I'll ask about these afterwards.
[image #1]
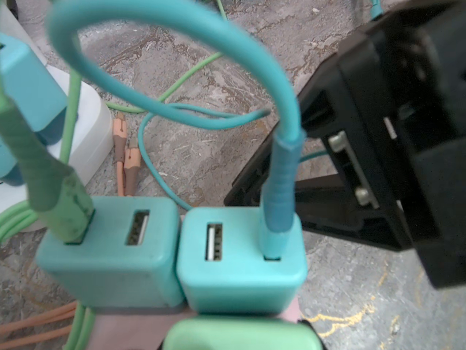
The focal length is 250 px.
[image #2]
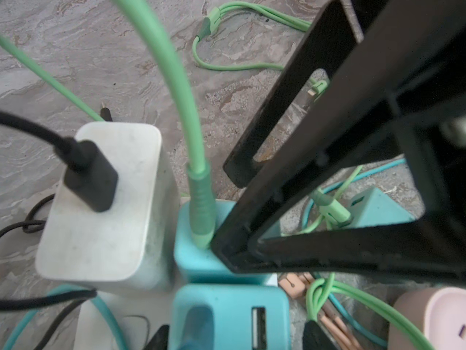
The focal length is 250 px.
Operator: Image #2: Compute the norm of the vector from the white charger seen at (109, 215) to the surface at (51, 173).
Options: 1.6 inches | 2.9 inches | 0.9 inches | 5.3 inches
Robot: 5.3 inches
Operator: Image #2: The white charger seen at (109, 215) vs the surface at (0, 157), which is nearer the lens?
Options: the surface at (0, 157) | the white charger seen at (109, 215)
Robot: the white charger seen at (109, 215)
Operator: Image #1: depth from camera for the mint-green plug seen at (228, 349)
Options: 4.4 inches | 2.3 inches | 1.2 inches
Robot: 2.3 inches
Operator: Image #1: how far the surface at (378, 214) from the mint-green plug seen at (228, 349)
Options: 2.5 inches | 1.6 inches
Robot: 2.5 inches
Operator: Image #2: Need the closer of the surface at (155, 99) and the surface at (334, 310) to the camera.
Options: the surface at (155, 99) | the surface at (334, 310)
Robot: the surface at (334, 310)
